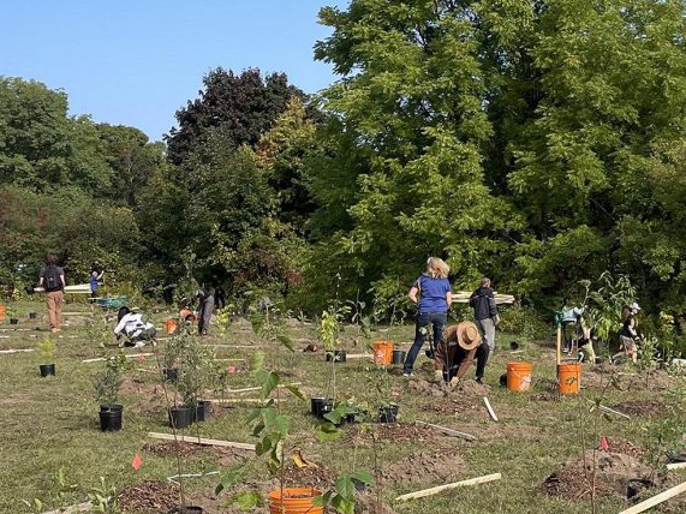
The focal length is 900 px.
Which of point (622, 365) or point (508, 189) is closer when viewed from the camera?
point (622, 365)

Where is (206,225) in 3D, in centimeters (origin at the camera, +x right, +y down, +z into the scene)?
(-540, -125, 3558)

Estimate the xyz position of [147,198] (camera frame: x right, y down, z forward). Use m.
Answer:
(-8.71, -2.59, 40.23)

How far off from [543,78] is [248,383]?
48.5 ft

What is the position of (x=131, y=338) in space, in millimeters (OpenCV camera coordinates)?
(-3814, 1463, 16289)

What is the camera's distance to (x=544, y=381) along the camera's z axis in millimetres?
13861

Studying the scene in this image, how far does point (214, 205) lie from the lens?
118ft

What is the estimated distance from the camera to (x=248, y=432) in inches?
393

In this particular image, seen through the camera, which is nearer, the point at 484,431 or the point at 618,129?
the point at 484,431

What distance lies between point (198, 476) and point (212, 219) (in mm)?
28001

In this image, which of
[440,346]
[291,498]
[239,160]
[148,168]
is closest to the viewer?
[291,498]

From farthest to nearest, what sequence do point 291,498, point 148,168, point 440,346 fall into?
point 148,168
point 440,346
point 291,498

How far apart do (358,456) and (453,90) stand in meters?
18.4

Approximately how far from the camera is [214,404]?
451 inches

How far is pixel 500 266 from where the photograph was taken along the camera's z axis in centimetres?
2558

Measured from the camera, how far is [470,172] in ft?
80.4

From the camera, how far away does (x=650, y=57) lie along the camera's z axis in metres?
24.4

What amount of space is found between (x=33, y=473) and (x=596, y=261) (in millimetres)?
18886

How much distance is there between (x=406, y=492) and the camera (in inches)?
299

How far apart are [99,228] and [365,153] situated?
1980cm

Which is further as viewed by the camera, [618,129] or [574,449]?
[618,129]

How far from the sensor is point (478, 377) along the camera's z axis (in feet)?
44.4

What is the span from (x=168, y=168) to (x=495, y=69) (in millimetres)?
17495
